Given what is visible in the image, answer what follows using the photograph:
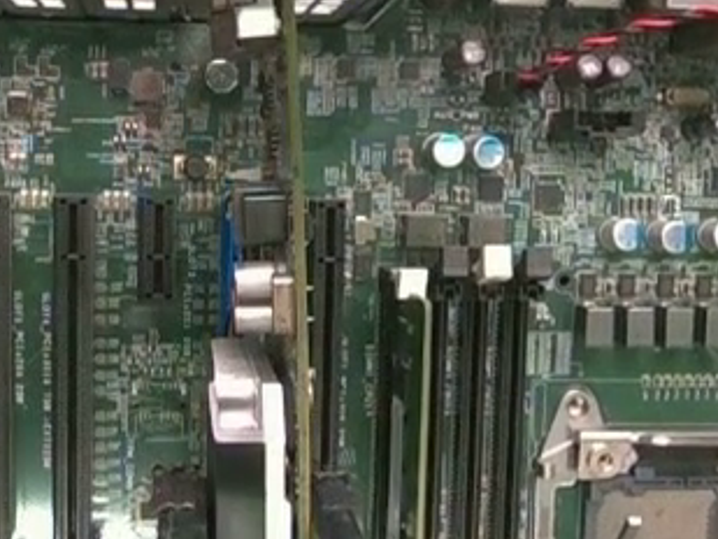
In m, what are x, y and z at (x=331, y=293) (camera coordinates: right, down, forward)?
(-0.007, 0.006, 0.226)

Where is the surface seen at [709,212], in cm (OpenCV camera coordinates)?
(8.8, -1.5, 25.1)

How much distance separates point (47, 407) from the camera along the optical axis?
0.22 metres

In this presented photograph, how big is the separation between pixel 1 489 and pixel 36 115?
3.67 inches

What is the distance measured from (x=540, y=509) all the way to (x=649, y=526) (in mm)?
29

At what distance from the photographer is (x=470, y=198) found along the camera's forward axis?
0.24 m

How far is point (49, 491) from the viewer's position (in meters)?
0.22

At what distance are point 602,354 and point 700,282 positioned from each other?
0.101ft

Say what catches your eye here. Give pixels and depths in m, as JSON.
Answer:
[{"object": "green motherboard", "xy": [161, 142], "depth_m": 0.220}, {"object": "slim black gpu card", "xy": [252, 535], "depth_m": 0.142}]

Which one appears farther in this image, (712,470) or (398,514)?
(712,470)

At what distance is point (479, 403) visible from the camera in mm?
240

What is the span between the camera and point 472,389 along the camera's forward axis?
0.24 meters

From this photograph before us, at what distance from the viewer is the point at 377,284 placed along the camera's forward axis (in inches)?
9.26

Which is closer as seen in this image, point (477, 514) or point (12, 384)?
point (12, 384)

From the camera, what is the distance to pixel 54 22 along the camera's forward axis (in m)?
0.21

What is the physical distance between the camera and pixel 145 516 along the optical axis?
0.754ft

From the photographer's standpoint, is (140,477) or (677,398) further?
(677,398)

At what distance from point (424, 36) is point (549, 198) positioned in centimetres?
5.2
